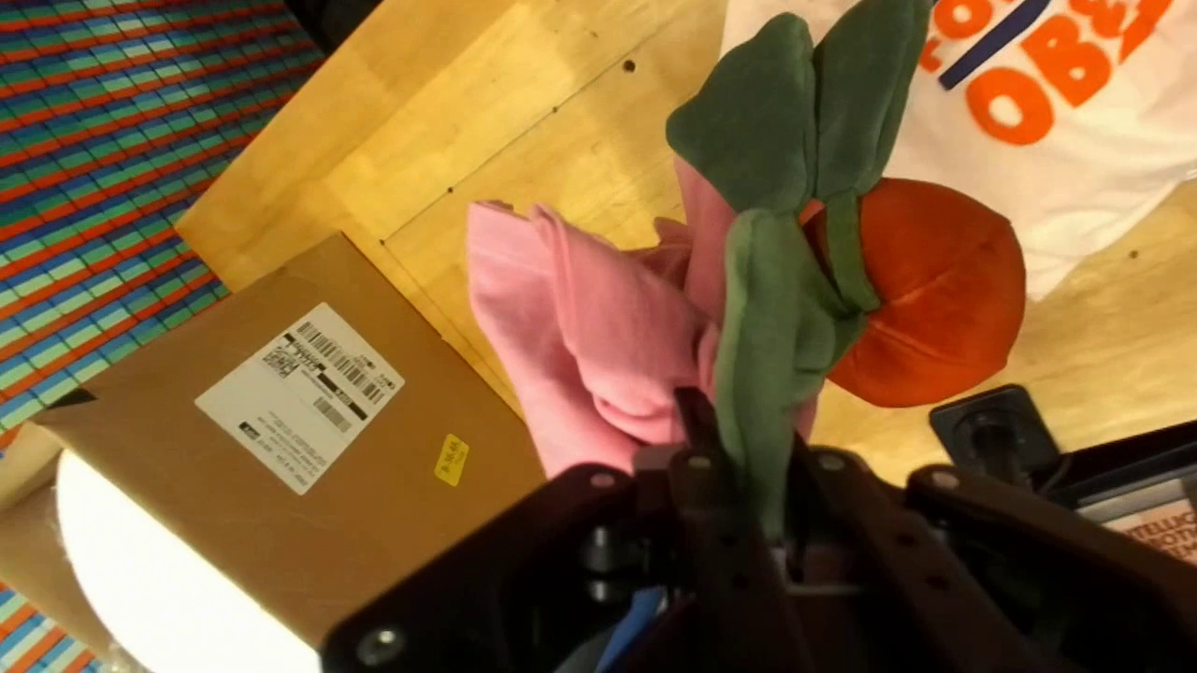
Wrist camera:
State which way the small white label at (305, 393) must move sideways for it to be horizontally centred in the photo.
right
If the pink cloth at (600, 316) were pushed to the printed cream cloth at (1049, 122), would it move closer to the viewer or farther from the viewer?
farther
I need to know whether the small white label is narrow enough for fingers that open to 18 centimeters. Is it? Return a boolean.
true
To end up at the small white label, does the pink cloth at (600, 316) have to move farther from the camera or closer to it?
farther
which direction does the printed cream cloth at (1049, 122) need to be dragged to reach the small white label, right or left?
left
